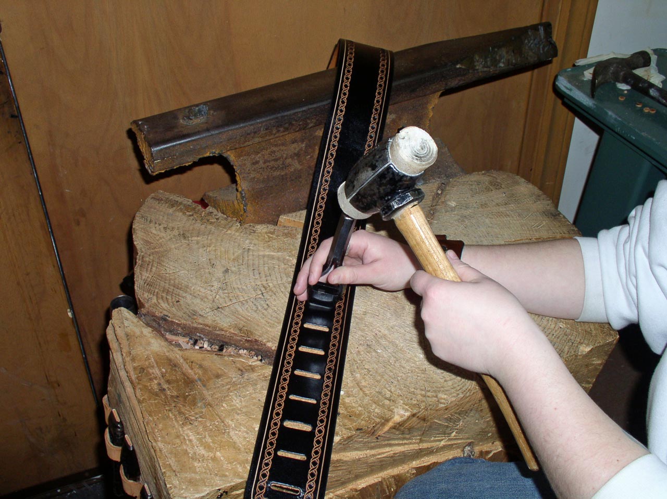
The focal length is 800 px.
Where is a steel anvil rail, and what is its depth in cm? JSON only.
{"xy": [318, 89], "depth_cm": 90.5}
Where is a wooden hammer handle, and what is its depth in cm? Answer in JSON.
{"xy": [445, 270], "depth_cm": 68.4}
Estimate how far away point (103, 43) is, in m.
0.980
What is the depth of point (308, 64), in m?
1.104
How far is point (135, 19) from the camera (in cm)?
97.6
